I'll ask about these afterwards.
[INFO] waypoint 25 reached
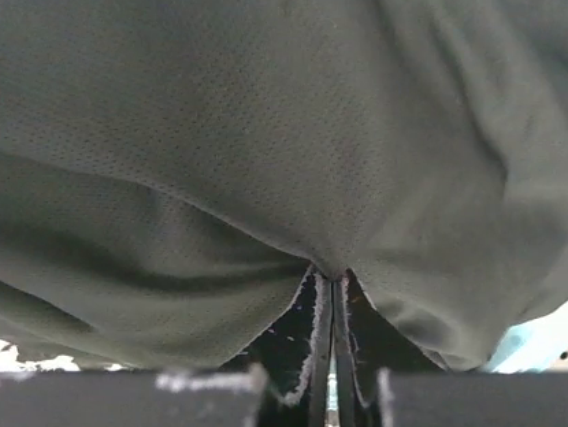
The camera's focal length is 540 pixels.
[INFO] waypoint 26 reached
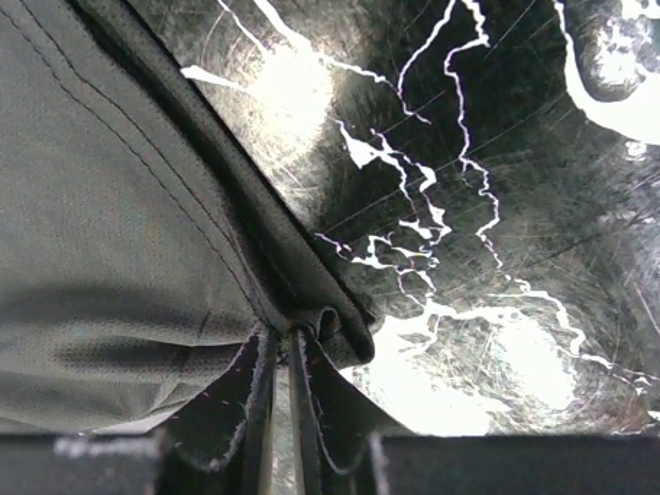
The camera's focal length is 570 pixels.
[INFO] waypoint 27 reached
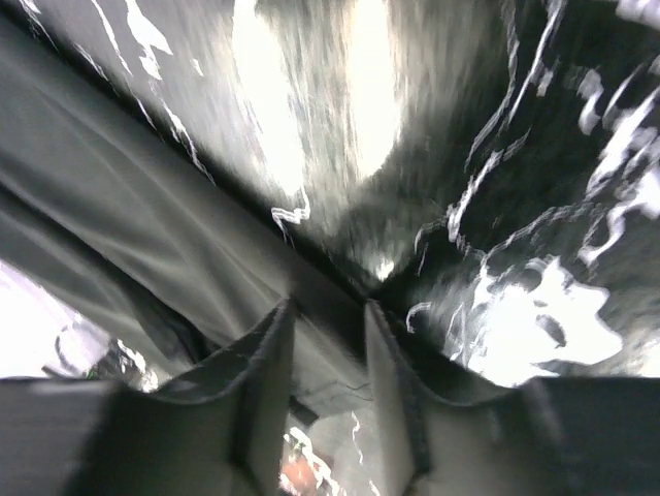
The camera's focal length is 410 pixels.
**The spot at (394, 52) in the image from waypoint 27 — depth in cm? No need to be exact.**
9

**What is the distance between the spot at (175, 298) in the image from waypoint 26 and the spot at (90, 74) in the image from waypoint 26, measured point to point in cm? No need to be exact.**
6

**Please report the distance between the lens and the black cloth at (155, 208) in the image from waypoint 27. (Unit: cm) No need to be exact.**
17

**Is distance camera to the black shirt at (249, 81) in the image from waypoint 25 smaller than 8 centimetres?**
no

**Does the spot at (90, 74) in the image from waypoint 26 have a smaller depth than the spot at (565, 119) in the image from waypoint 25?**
yes

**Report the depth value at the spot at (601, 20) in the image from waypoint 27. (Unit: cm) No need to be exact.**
7

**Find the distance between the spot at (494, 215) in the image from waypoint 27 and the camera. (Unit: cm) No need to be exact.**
10

